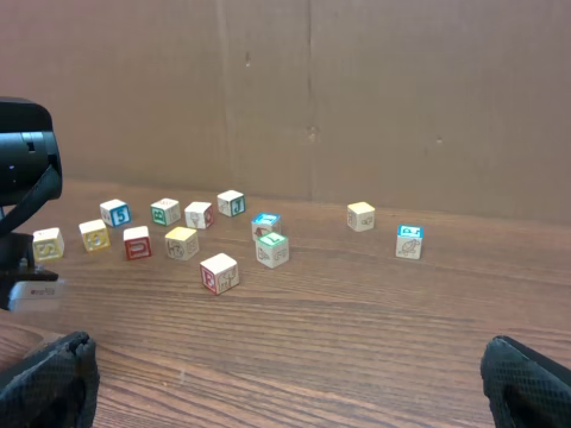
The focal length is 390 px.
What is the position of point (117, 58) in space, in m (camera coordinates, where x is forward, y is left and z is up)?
(0.666, 0.288, 0.266)

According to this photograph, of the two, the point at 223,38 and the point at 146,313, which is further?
the point at 223,38

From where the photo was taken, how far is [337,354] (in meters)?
0.34

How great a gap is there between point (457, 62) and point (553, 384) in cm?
51.9

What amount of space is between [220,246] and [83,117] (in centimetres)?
43.9

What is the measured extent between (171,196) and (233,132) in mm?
163

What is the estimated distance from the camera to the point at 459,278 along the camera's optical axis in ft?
1.41

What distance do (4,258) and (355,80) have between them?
0.46 meters

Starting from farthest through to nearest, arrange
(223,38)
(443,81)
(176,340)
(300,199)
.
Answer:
(300,199) > (223,38) > (443,81) > (176,340)

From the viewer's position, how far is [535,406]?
74mm

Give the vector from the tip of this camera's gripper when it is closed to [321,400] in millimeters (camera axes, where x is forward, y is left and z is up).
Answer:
(203, -25, -110)

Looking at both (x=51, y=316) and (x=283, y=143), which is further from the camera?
(x=283, y=143)

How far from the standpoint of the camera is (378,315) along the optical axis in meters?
0.38

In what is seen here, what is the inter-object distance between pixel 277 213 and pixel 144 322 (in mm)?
278

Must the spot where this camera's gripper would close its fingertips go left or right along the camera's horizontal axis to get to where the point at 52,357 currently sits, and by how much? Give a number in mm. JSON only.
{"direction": "left", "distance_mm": 50}

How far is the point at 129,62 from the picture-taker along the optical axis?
661 mm

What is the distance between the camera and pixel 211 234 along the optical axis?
551 millimetres

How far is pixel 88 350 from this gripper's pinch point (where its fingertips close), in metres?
0.05

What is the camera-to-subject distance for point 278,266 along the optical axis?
1.540 feet

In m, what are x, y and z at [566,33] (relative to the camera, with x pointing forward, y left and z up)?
(0.448, -0.340, 0.217)

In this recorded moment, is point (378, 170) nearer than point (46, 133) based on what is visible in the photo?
No

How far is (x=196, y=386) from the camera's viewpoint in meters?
0.31

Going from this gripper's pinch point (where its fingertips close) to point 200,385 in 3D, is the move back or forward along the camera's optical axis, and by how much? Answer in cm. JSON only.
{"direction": "forward", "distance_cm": 22.0}

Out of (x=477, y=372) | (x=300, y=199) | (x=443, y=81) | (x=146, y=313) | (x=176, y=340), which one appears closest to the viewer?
(x=477, y=372)

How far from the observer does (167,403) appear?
302 millimetres

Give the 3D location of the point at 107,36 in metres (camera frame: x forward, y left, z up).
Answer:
(0.656, 0.299, 0.300)

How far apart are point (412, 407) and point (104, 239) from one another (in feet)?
1.41
